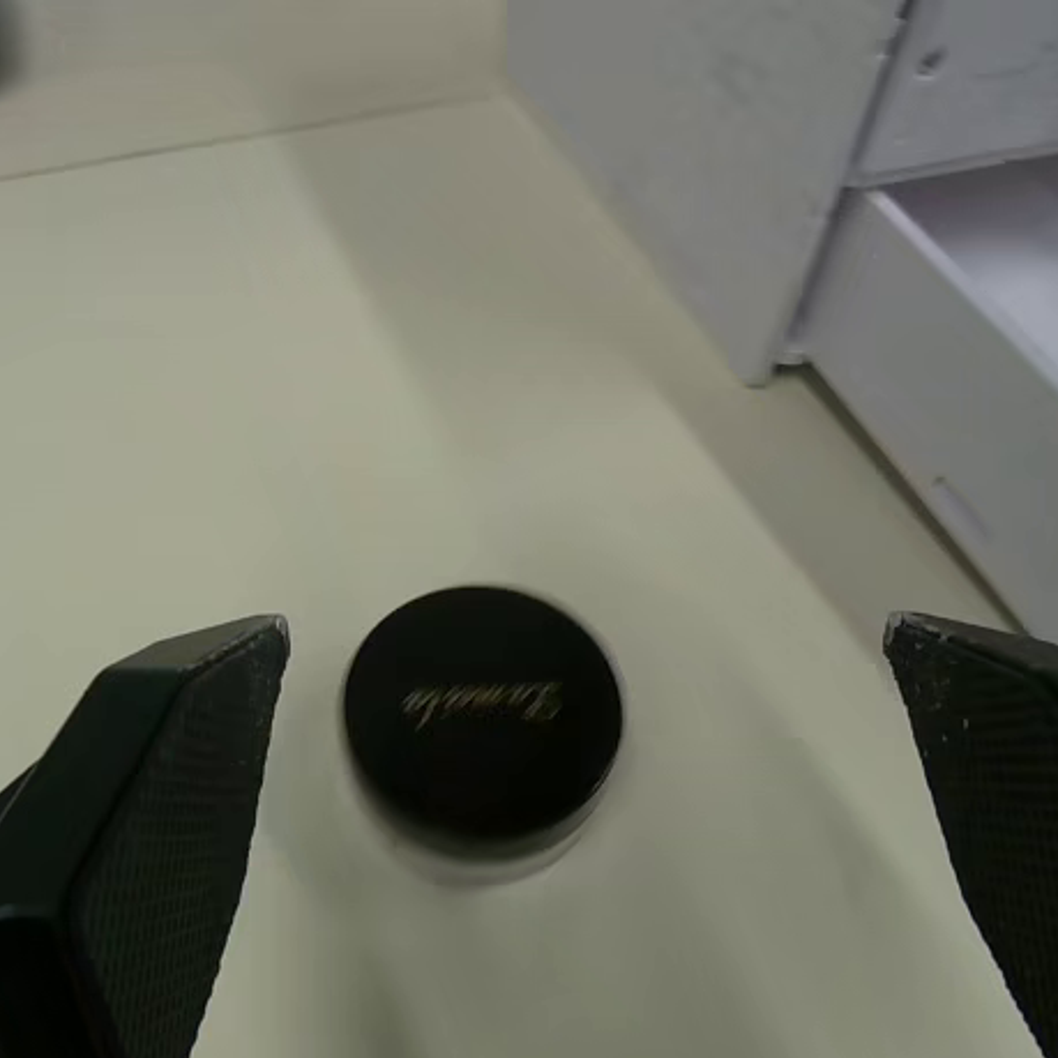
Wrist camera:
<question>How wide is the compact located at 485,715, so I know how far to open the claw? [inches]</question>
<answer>~1.9 in.</answer>
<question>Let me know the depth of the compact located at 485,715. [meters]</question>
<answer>~0.163 m.</answer>
